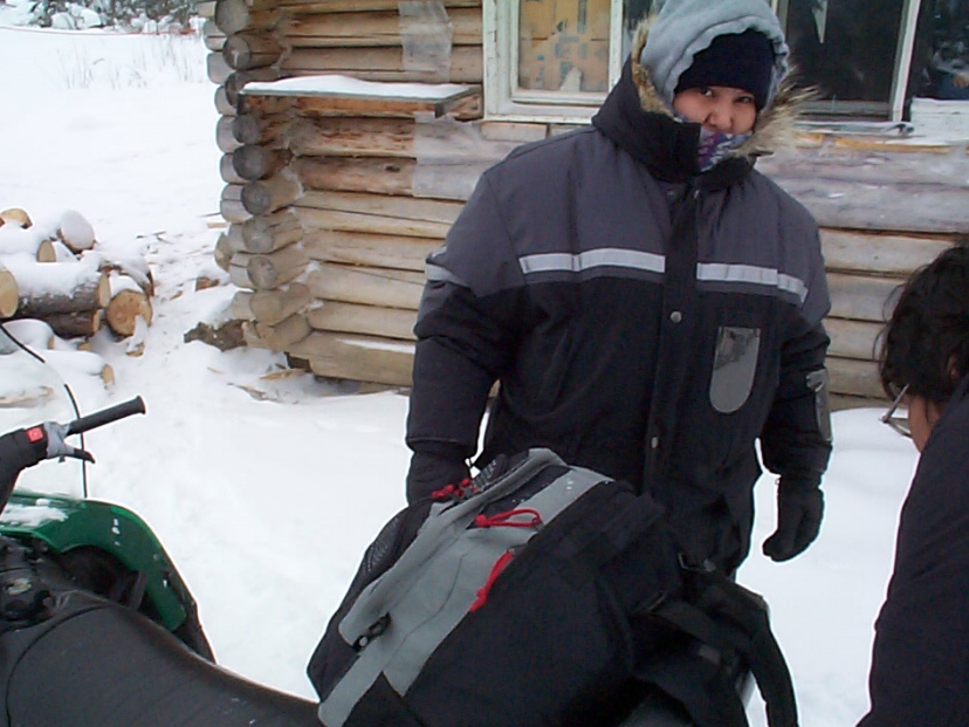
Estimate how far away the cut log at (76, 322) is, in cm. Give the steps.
Edges: (41, 319), (103, 313)
True size ≈ 42.2 cm
Apparent size = √((103 − 41)² + (319 − 313)²) = 62 px
Focal length ≈ 850 px
Distance = focal length × true size ÷ apparent size = 850 × 42.2 ÷ 62 = 578.5 cm
